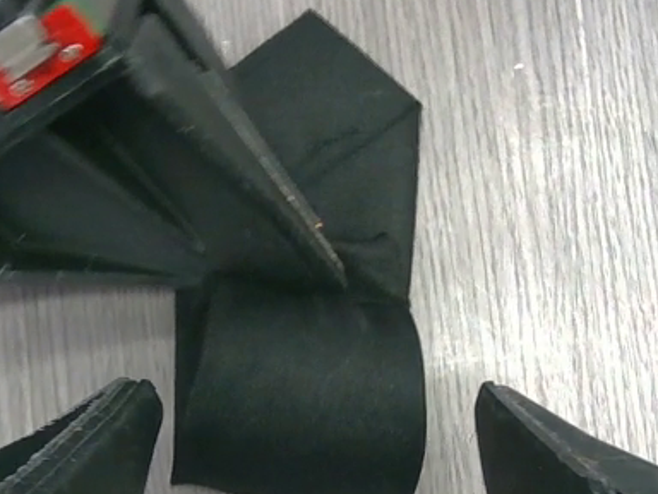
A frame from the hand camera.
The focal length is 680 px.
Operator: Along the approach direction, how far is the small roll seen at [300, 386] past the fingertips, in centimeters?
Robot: about 0.6 centimeters
